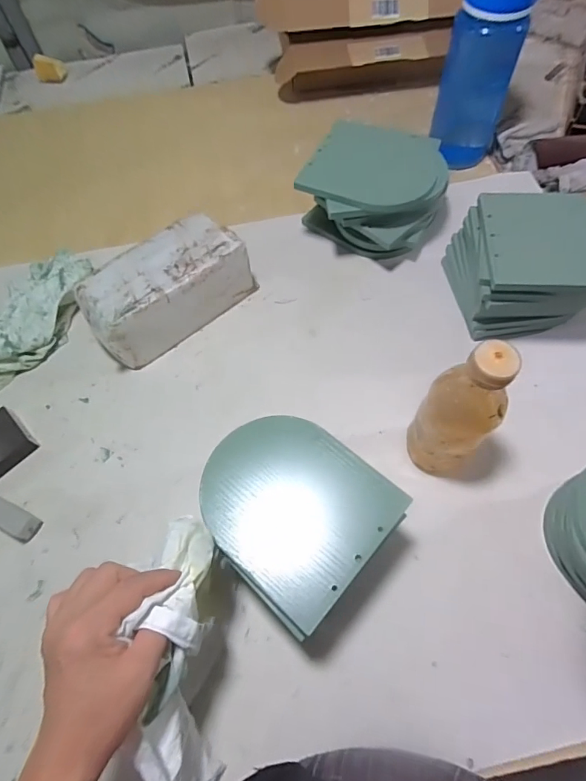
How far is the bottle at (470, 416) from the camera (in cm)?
45.4
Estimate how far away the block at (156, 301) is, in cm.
61.8
